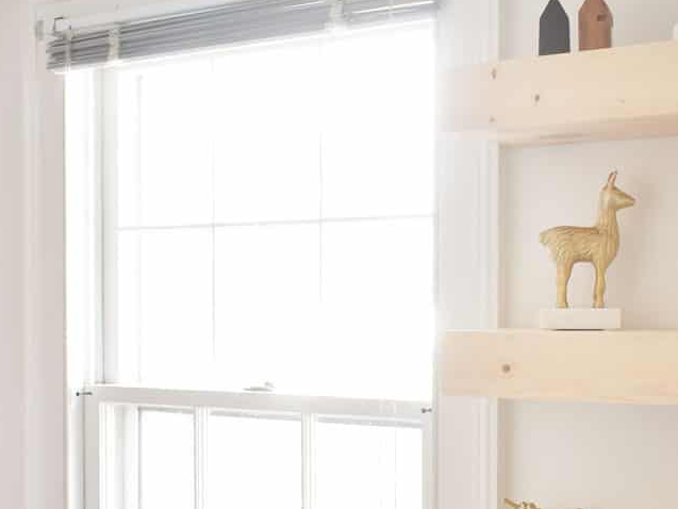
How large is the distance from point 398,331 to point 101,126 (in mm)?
996

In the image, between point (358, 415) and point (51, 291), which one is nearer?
point (358, 415)

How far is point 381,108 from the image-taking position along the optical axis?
254 centimetres

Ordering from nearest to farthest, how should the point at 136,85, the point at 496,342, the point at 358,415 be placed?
the point at 496,342, the point at 358,415, the point at 136,85

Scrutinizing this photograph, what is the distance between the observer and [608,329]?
6.75 ft

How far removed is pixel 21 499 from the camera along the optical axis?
3022mm

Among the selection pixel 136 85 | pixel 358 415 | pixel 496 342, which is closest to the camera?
pixel 496 342

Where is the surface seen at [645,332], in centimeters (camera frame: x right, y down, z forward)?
(49, 13, 190)

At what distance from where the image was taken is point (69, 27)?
2965mm

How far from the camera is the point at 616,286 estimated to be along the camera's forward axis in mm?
2209

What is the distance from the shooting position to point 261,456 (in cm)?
269

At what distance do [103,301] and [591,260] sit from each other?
136cm

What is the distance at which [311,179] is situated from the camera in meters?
2.63

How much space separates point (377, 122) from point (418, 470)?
2.39 feet

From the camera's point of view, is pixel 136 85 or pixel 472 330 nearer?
pixel 472 330

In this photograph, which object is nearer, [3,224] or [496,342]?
[496,342]

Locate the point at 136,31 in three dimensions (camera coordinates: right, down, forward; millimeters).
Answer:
(-465, -511, 2835)

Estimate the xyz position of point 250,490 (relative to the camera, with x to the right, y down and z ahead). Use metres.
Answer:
(-0.20, 0.54, 2.70)

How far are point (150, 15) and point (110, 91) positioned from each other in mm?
261

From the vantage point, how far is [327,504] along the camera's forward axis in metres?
2.58

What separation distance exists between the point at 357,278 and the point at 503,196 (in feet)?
1.27

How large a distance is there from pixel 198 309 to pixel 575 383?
112 cm

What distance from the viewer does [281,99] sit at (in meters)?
2.70
